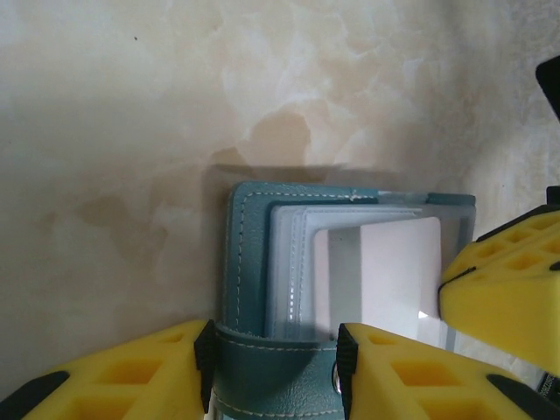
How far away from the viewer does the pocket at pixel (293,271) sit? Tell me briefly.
Roughly 4.0 inches from the viewpoint.
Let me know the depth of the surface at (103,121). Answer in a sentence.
It's roughly 3.1 inches from the lens.
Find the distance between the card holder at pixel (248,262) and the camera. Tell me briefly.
Roughly 3.8 inches from the viewpoint.
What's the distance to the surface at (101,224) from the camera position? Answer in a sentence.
It's about 3.1 inches away.
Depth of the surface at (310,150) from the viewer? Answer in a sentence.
It's about 4.7 inches away.
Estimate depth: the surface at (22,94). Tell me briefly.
Looks like 2.7 inches.
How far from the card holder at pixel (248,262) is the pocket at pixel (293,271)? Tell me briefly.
approx 0.6 inches
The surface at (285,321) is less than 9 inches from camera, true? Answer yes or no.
Yes
